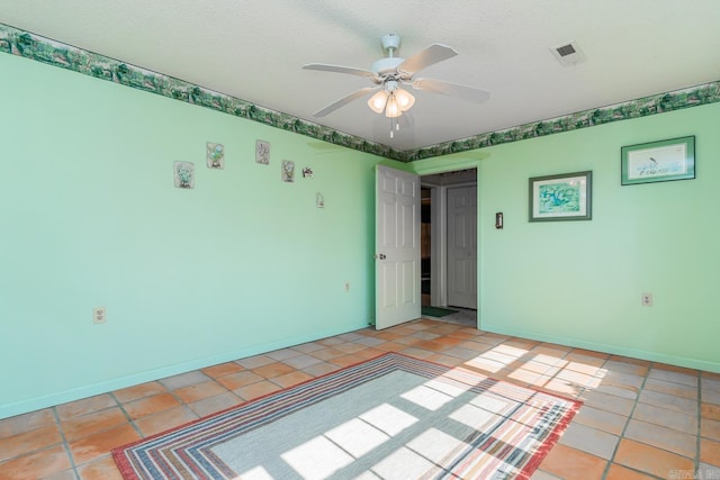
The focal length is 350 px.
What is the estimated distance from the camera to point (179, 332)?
9.54 feet

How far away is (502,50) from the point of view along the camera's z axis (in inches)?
93.1

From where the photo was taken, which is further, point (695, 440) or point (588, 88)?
point (588, 88)

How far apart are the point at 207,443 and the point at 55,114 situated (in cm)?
235

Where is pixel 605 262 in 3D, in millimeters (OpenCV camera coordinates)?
(2413, 221, 3438)

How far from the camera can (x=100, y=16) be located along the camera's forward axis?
2055 mm

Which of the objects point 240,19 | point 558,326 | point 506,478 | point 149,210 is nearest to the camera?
point 506,478

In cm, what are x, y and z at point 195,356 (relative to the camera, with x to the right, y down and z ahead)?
(-142, 101, 301)

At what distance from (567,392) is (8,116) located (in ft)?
13.7

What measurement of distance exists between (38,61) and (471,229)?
5.40 metres

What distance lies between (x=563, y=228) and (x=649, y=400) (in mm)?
1791

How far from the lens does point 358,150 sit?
14.5 feet

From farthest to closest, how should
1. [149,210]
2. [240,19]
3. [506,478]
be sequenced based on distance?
[149,210], [240,19], [506,478]

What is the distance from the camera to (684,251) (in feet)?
10.0

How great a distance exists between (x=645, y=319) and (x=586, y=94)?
2.12 meters

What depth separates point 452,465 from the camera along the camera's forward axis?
172 cm

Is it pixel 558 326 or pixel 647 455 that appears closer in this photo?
pixel 647 455

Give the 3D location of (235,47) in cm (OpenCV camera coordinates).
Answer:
(-84, -130, 236)

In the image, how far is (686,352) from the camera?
3.04m

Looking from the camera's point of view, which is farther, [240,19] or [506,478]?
[240,19]

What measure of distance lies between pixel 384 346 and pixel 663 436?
2.24 metres

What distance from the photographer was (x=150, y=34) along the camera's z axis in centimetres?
223

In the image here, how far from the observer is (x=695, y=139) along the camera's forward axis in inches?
118
